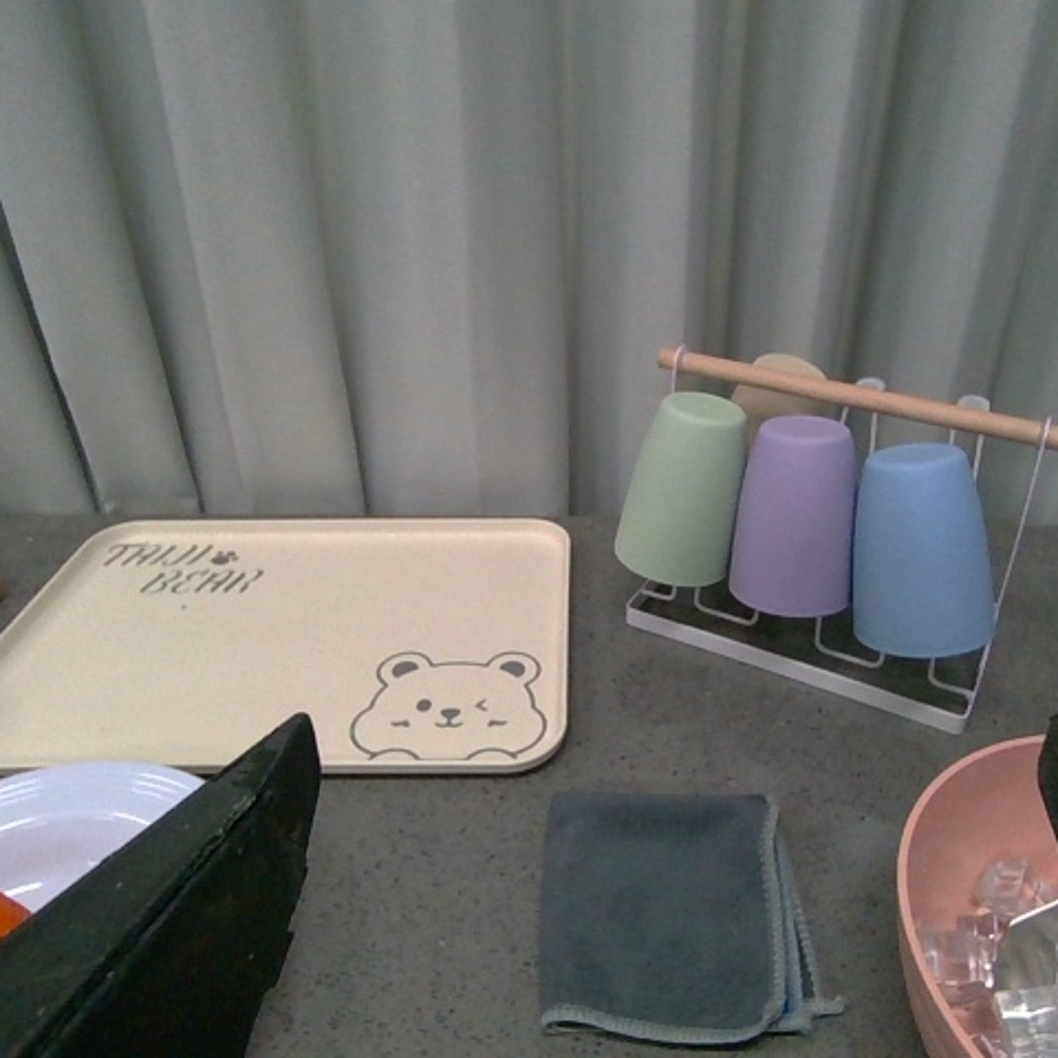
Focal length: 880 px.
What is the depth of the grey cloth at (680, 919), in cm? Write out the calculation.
Physical size ≈ 12.0 cm
Edges: (541, 919), (803, 919)
Size in the image = 803 − 541 = 262 px
Depth = focal length × physical size / size in the image = 880 × 12.0 / 262 = 40.3 cm
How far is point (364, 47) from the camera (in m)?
0.570
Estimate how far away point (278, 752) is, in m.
0.089
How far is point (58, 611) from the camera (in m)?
0.632
